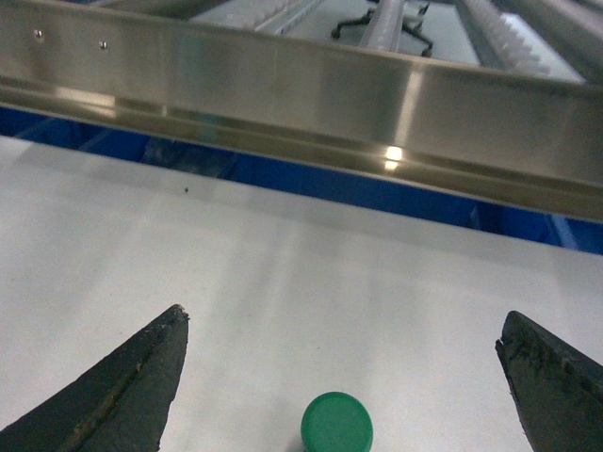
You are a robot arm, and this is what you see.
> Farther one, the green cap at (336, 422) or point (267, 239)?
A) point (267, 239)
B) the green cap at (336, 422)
A
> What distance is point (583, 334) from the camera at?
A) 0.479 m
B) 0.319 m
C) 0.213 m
B
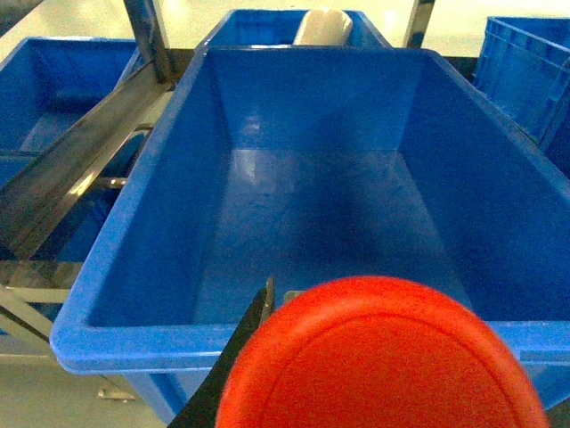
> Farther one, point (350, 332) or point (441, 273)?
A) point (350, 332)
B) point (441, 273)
B
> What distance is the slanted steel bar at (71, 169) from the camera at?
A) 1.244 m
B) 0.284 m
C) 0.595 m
C
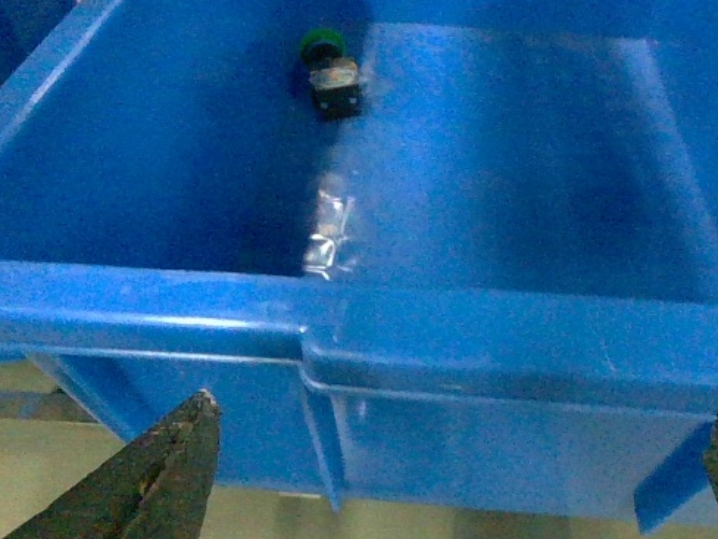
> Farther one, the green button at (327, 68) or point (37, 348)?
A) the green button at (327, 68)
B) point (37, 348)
A
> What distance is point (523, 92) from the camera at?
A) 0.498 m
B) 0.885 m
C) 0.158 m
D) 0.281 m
A
